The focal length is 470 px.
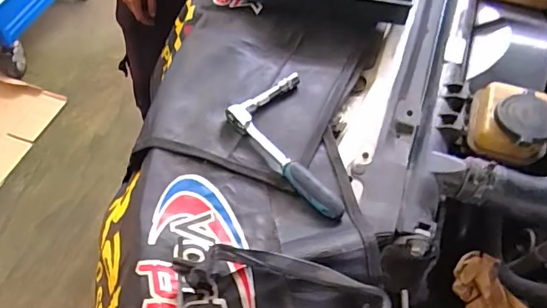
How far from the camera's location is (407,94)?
614 millimetres

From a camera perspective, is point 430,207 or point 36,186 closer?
point 430,207

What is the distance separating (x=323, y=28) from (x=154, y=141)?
28.4 cm

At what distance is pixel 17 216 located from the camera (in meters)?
1.490

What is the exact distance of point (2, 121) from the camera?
1658 millimetres

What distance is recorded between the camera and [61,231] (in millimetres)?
1475

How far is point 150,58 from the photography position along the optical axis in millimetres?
1163

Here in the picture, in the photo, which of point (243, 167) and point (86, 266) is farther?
point (86, 266)

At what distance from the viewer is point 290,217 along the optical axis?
1.652 ft

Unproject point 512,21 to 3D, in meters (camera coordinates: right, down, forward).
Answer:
(0.340, -0.190, 0.743)

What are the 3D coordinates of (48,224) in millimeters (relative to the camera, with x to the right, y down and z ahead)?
(-753, 237, 1487)

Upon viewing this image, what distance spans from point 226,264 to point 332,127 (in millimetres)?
220

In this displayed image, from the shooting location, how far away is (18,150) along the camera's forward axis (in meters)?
1.626

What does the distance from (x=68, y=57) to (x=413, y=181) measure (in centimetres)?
168.7

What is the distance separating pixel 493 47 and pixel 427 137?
10.21 inches

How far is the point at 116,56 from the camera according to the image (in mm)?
1882

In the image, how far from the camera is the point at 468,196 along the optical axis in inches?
20.77

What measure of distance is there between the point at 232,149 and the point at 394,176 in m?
0.182

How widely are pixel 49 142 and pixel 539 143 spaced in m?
1.587

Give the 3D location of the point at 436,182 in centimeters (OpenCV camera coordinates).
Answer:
(16.9, 3.1, 52.3)

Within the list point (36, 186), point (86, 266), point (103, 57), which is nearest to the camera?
point (86, 266)

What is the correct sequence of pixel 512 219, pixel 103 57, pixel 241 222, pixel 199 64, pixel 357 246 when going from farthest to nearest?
pixel 103 57 > pixel 512 219 > pixel 199 64 > pixel 241 222 > pixel 357 246

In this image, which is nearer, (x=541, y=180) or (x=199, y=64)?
(x=541, y=180)
